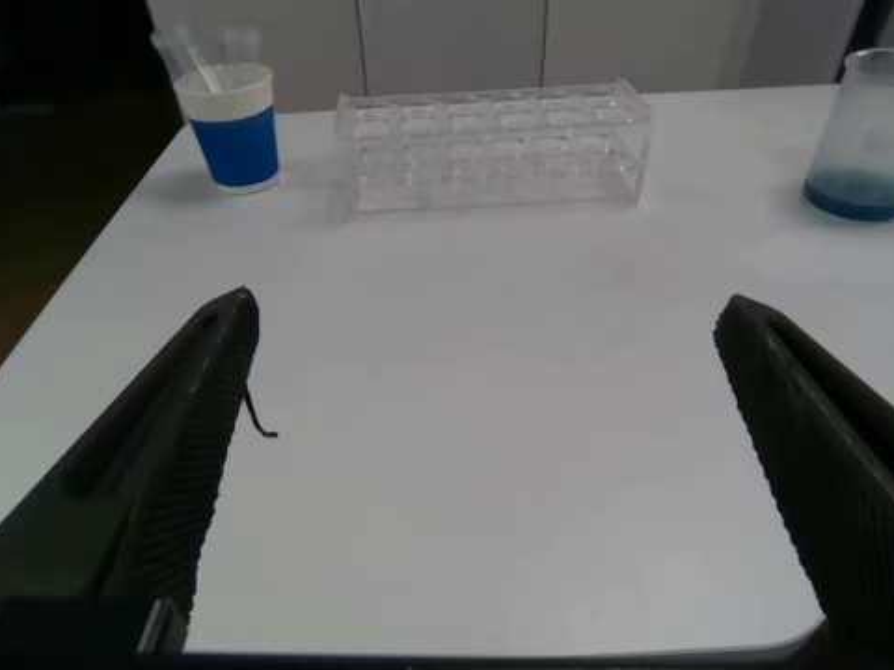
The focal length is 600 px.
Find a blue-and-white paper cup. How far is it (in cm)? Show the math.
Location: (231, 114)
Edges: (221, 66), (232, 192)
Apparent size = √((232 - 221)² + (192 - 66)²) = 126 px
Actual size ≈ 10.4 cm
Depth = focal length · actual size / apparent size = 600 · 10.4 / 126 = 49.5 cm
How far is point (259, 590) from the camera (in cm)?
25.4
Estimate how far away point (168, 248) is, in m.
0.459
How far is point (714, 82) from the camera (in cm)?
111.0
